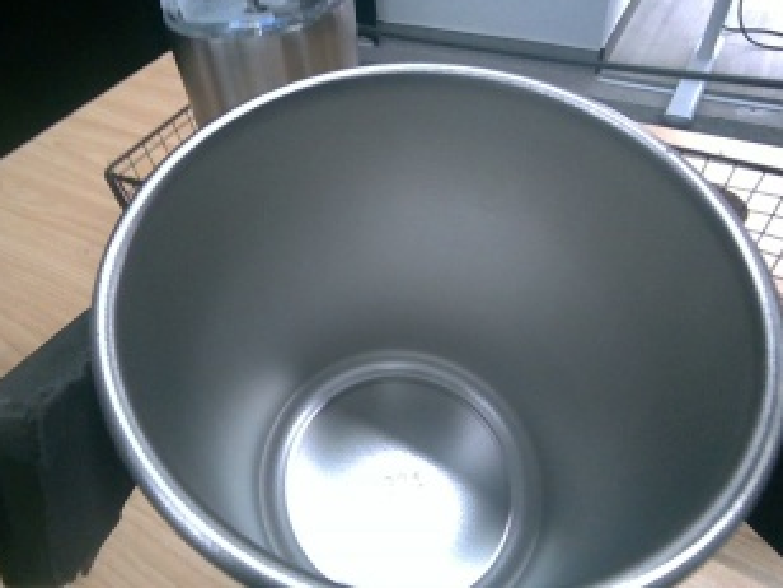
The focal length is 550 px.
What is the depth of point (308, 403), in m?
0.116
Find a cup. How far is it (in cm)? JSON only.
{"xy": [438, 294], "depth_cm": 11.2}
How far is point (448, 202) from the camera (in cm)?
10.1
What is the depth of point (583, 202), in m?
0.090
